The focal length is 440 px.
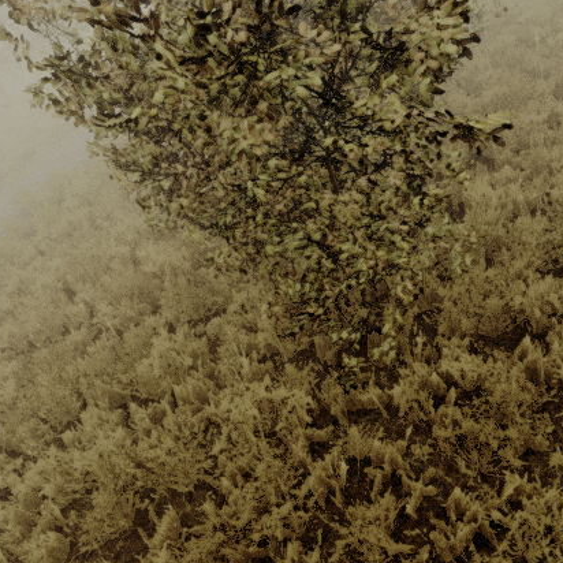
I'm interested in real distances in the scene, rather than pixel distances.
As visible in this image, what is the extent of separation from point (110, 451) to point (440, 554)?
116 inches

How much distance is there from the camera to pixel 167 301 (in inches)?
237

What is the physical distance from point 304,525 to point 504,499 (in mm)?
1565

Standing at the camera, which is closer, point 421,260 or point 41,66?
point 41,66

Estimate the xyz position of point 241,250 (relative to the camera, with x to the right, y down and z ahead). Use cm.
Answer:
(-37, -30, 409)

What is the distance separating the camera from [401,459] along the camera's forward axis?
3556 millimetres

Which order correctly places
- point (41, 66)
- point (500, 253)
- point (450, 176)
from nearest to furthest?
point (41, 66) < point (450, 176) < point (500, 253)

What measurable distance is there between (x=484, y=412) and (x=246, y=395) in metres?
2.12

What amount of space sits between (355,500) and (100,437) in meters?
2.53

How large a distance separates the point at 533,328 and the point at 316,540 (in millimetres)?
2783

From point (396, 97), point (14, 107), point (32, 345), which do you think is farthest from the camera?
point (14, 107)

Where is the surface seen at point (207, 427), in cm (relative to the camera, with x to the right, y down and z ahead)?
(-76, 149, 463)

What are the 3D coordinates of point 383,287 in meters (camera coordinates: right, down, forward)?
(1.23, 0.06, 5.22)

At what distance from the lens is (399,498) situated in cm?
358

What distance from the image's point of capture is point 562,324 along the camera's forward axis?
404 centimetres

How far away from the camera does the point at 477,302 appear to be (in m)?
4.27

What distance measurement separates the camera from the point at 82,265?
7070 mm

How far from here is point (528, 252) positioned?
15.1 feet

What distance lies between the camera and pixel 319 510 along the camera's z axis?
3.60 m

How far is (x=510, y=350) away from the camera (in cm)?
422

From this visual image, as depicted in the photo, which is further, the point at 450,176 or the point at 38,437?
the point at 38,437

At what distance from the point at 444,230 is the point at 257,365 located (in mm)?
2370

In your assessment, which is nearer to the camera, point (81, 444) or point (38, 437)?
point (81, 444)
